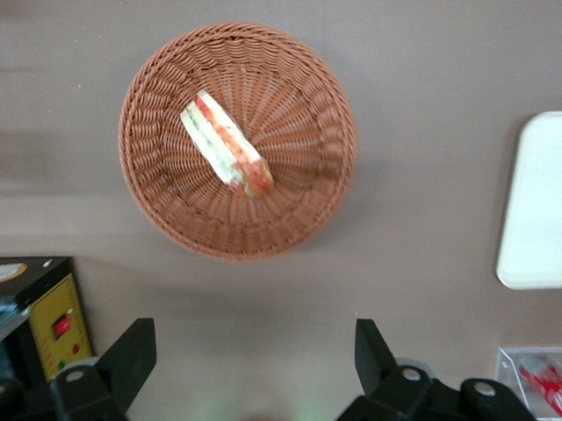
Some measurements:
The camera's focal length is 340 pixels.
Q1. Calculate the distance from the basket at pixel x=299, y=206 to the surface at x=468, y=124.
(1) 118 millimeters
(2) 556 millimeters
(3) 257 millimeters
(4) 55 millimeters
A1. 3

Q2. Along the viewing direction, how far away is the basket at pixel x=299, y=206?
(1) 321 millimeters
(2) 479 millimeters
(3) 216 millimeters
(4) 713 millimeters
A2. 2

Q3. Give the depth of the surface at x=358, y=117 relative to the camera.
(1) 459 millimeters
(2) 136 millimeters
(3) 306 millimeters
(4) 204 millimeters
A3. 1

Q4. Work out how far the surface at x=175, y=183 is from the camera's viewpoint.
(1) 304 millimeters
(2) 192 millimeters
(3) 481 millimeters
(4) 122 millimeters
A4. 3

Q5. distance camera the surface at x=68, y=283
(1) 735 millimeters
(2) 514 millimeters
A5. 2

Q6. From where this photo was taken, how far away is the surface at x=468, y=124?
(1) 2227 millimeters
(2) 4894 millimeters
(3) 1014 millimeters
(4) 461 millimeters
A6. 4

